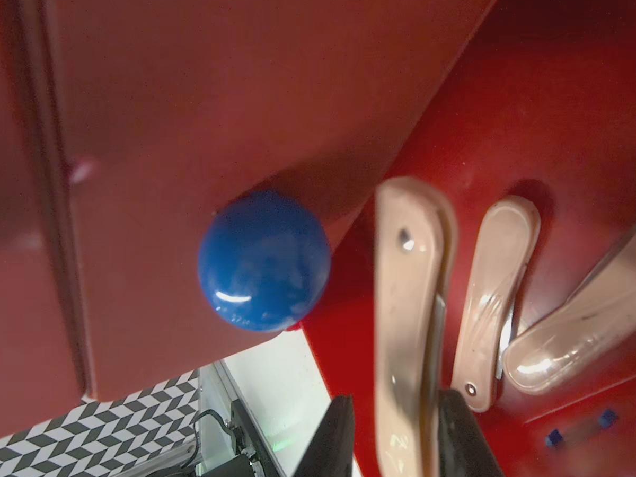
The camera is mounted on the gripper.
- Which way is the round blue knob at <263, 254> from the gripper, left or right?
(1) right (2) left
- (2) left
